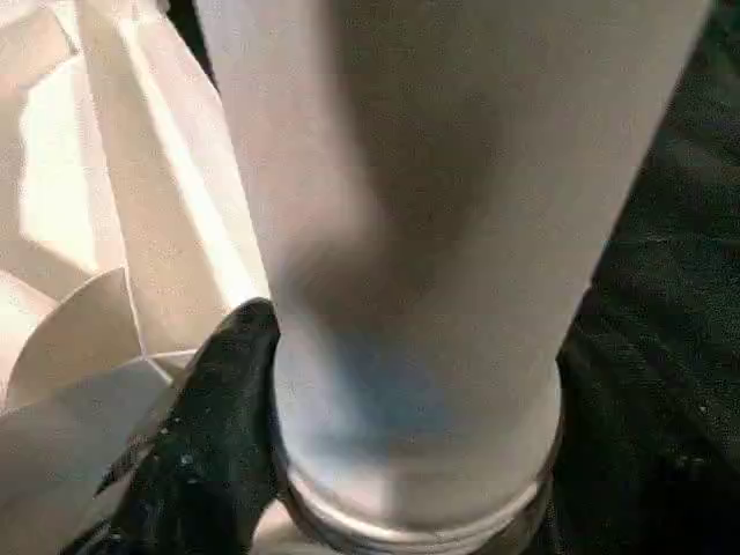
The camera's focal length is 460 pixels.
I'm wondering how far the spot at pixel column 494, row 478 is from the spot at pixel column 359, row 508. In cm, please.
2.3
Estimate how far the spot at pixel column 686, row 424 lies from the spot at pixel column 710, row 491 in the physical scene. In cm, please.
0.8
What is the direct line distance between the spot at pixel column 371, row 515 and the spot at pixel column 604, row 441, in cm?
3.9
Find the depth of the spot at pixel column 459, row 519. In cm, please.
7.4
